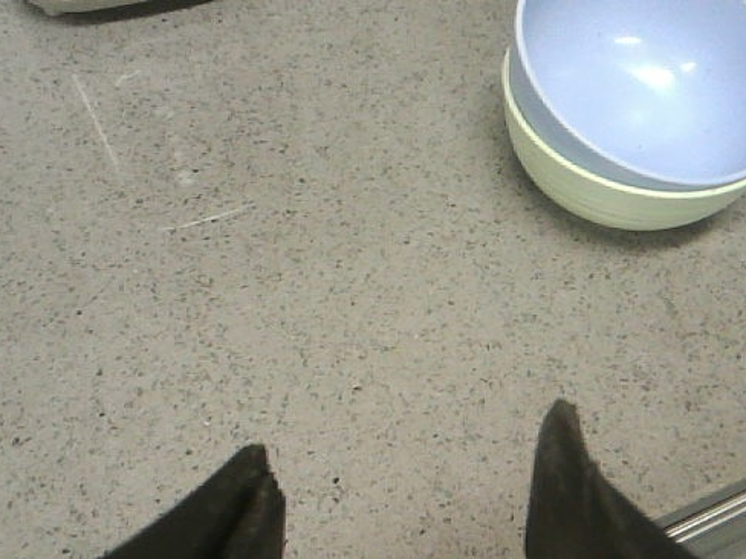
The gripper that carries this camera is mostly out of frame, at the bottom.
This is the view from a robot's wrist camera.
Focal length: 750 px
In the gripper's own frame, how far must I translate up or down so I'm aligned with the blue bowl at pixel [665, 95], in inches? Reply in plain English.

In the tool frame, the vertical correction needed to align with the blue bowl at pixel [665, 95] is 2.0 in up.

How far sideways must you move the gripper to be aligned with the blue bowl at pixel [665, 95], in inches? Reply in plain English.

With respect to the gripper tips, the lateral displacement of the blue bowl at pixel [665, 95] is 5.2 in right.

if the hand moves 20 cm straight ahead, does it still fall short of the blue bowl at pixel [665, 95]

yes

